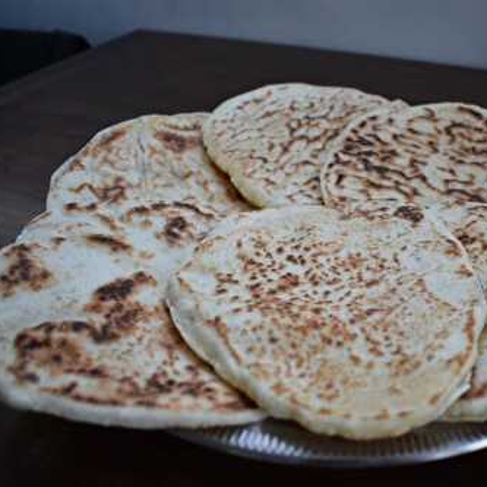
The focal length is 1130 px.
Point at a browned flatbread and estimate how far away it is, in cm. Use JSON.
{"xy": [443, 161], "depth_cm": 79.3}
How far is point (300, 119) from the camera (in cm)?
85.3
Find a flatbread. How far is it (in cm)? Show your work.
Location: (335, 315)
Edge pixels: (168, 288), (476, 341)
Span in the image = √((476 − 168)² + (341 − 288)²) = 313 px
Actual span ≈ 17.1 cm
Distance from the camera = focal length × actual span ÷ span in the image = 1130 × 17.1 ÷ 313 = 61.7 cm
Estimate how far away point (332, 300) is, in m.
0.63
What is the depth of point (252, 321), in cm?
61.3
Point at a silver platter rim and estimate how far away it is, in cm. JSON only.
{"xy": [303, 439], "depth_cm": 55.7}
